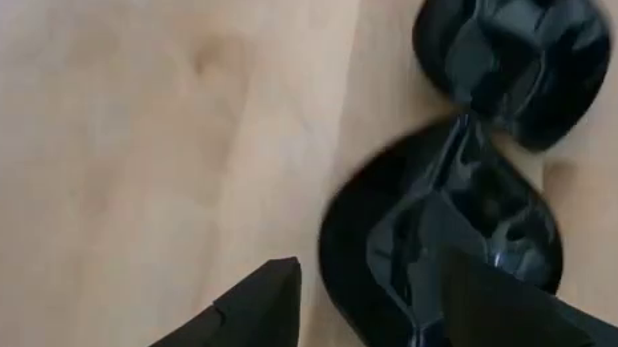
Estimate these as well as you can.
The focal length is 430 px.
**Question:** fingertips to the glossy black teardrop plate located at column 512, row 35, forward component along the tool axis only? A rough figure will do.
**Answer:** 11 centimeters

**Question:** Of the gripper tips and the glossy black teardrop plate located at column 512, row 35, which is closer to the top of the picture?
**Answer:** the glossy black teardrop plate located at column 512, row 35

